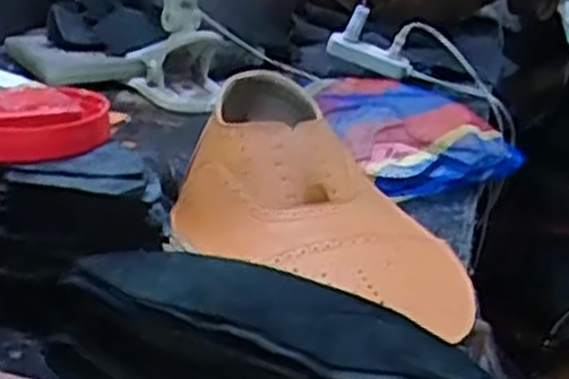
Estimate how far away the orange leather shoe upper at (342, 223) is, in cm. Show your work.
Opposite edges: (171, 210), (477, 317)
True size: about 24.7 cm
Size in pixels = sqrt((477 - 171)^2 + (317 - 210)^2) = 324 px
Focal length: about 830 px
Distance = focal length * true size / size in pixels = 830 * 24.7 / 324 = 63.3 cm
